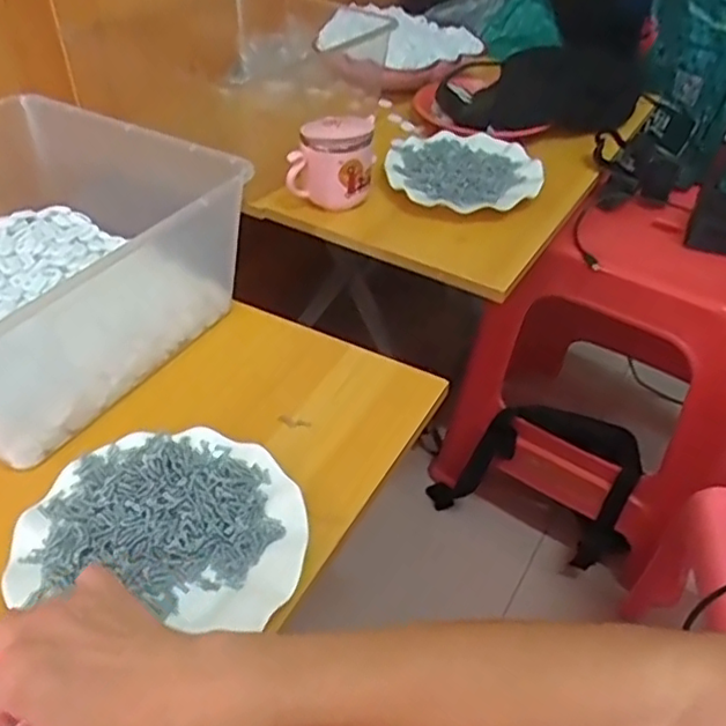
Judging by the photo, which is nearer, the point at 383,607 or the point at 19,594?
the point at 19,594

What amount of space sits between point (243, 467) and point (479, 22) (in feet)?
3.644

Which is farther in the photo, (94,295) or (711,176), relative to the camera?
(711,176)

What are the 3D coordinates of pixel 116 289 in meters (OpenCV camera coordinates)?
(-0.219, -0.065, 0.634)

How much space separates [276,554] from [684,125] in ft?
3.506

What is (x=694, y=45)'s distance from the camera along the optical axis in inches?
43.68

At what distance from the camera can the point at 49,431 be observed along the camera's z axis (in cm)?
53.4

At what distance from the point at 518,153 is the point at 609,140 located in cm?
11.1

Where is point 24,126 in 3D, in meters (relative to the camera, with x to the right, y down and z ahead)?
(-0.319, -0.223, 0.674)

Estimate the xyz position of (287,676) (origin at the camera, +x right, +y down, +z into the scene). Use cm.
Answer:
(-3.4, 14.1, 32.0)

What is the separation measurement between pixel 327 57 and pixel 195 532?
2.502 ft

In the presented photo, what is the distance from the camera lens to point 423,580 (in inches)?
40.46

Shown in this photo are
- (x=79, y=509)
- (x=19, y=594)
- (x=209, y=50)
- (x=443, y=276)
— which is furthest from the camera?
(x=209, y=50)

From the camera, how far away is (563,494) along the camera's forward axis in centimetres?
97.5

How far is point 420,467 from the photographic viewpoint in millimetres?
1150

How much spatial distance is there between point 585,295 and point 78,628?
0.654 metres

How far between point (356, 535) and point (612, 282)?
19.57 inches

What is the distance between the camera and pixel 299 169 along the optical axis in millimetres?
748

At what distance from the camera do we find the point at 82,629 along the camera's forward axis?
0.337 m

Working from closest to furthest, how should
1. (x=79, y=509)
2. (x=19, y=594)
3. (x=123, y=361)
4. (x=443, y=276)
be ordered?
(x=19, y=594), (x=79, y=509), (x=123, y=361), (x=443, y=276)

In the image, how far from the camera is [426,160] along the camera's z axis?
851 millimetres

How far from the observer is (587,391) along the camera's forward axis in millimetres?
1293

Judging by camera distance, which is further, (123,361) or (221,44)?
(221,44)
